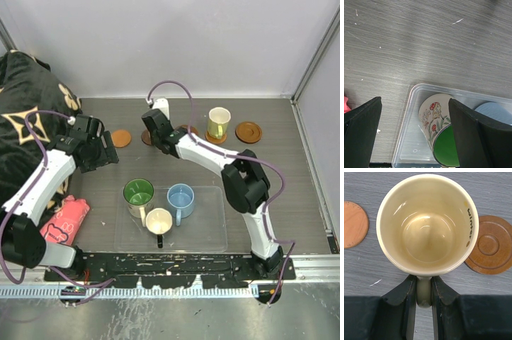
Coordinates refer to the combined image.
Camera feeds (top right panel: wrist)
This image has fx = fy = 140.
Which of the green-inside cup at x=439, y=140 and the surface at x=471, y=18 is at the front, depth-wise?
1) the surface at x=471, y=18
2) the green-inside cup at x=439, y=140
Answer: 2) the green-inside cup at x=439, y=140
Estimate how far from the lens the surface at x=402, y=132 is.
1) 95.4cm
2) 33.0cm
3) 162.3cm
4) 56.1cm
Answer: 2) 33.0cm
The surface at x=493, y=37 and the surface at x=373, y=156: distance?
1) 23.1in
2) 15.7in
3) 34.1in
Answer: 2) 15.7in
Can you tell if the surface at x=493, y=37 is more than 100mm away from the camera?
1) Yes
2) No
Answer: 1) Yes
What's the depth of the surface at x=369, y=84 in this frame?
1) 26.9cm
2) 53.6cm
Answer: 1) 26.9cm
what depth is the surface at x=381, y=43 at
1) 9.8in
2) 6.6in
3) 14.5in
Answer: 1) 9.8in
